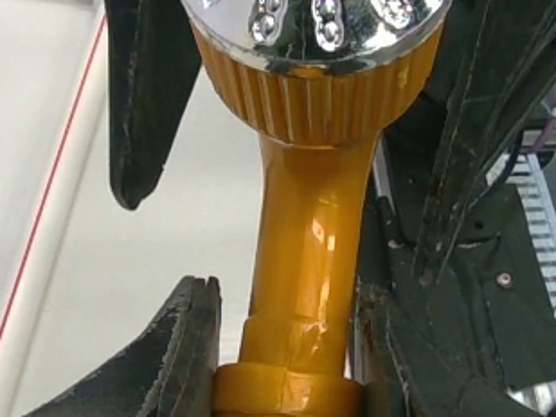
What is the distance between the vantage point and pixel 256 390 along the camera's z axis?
115 mm

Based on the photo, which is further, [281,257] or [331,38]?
[281,257]

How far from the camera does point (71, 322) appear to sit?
0.453m

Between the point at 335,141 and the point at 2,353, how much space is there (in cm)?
37.5

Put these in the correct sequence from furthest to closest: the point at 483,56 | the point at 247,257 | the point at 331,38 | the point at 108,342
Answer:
the point at 247,257 → the point at 108,342 → the point at 483,56 → the point at 331,38

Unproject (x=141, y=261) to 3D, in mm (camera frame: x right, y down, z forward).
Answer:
(-91, 35, 476)

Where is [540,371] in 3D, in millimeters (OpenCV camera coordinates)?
(168, 104, 444)

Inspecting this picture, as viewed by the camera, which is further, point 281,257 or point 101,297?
point 101,297

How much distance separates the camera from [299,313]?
0.393ft

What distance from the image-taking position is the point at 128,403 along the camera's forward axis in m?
0.083

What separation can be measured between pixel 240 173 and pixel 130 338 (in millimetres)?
142

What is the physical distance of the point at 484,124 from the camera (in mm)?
138

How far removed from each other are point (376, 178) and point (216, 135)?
123 millimetres

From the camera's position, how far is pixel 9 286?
444 millimetres

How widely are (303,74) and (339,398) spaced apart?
0.179 ft

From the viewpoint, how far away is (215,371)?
122mm

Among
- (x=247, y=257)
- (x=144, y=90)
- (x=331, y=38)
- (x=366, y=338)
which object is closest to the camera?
(x=331, y=38)

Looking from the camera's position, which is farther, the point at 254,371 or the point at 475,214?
the point at 475,214

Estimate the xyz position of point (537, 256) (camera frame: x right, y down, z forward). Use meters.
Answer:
(0.182, 0.033, 0.488)

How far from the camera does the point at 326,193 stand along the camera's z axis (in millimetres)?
123

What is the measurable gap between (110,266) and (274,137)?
1.268 ft

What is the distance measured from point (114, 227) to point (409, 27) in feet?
1.378

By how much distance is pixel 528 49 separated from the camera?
133 mm
